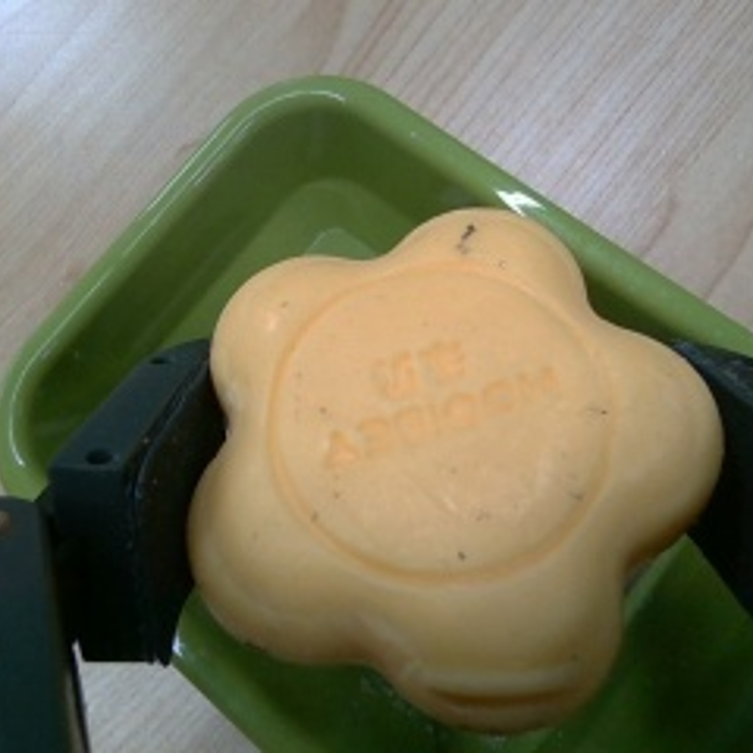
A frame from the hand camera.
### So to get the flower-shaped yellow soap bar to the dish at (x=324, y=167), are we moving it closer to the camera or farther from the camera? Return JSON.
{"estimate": "farther"}

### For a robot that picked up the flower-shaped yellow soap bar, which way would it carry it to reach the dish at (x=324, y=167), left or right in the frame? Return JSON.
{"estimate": "left"}

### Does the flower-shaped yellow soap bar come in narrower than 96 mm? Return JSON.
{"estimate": true}

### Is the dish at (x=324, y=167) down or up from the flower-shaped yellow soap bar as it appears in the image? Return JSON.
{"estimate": "up"}

